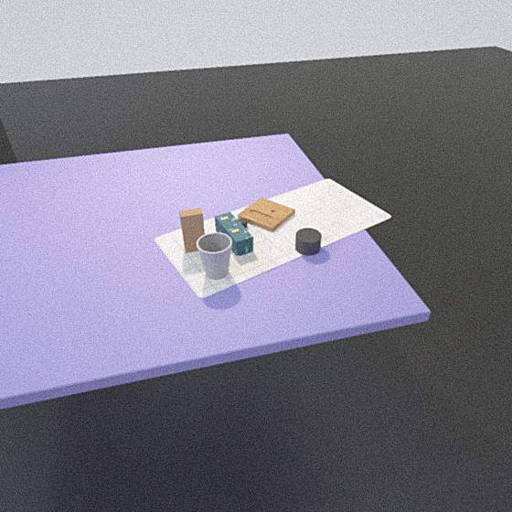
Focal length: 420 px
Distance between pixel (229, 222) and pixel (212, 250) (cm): 10.8 centimetres
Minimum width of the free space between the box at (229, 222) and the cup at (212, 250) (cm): 3.5 centimetres
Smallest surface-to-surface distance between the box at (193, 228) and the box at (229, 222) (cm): 4.3 centimetres
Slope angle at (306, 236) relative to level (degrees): 0 deg
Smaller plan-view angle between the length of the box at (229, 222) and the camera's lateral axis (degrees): 62 deg
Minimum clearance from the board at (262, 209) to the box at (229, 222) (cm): 3.5 centimetres
